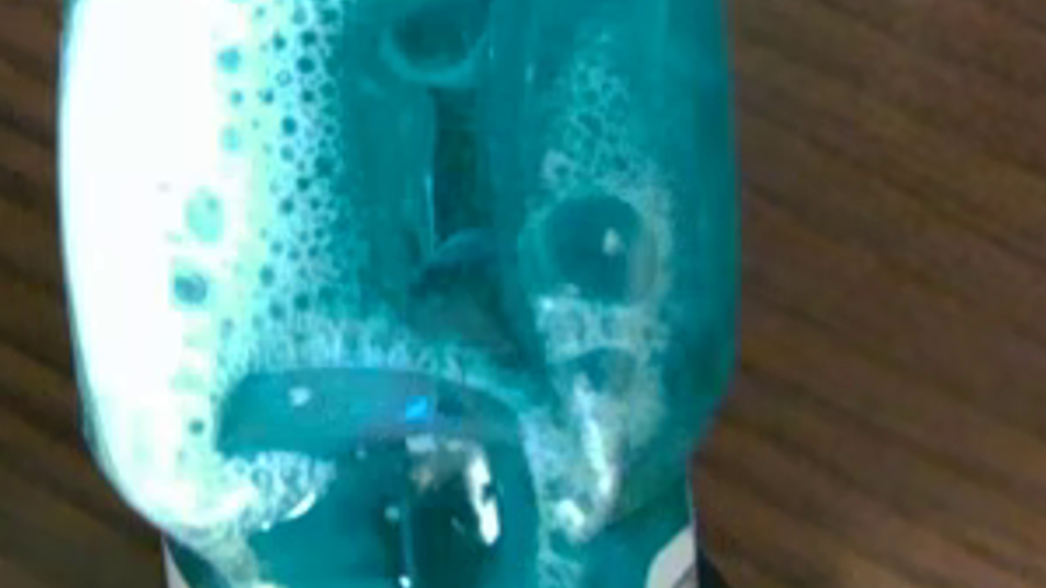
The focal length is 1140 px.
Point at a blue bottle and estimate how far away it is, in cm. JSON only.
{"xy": [407, 243], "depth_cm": 6.7}
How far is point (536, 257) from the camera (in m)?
0.067
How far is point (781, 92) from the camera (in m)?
0.115
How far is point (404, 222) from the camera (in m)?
0.067
